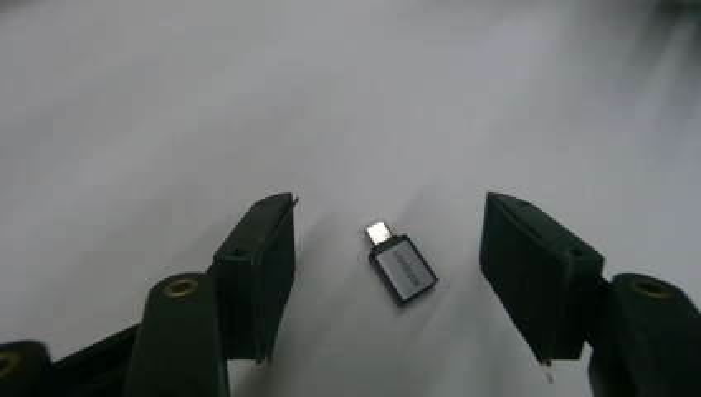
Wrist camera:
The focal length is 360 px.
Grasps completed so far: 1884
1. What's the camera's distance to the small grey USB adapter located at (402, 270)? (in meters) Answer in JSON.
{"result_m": 0.112}
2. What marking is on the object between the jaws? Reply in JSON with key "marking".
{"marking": "UGREEN"}
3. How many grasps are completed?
1884 grasps
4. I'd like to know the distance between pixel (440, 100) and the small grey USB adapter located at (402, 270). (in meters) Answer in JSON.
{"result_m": 0.084}
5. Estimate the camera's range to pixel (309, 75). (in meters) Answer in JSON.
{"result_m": 0.159}
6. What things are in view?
A small USB adapter, two black gripper fingers, a pale surface
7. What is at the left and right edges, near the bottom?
Black gripper fingers
